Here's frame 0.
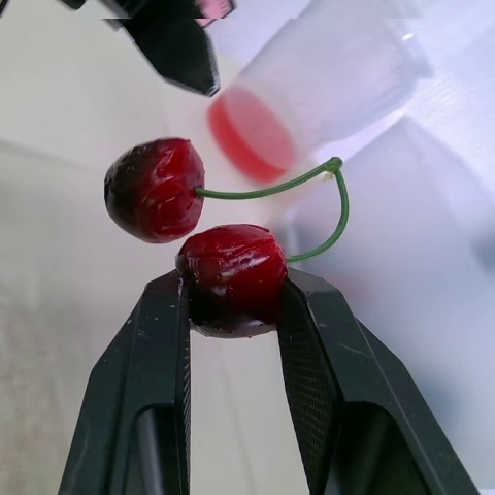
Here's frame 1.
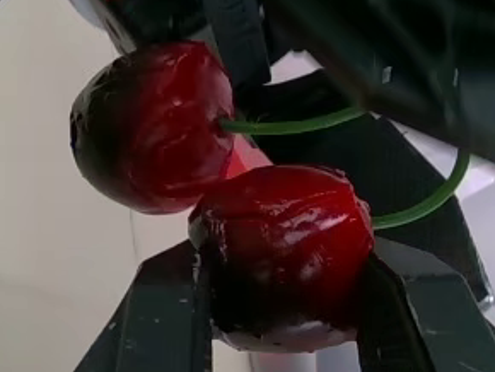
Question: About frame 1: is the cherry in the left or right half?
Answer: left

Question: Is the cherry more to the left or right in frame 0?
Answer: left

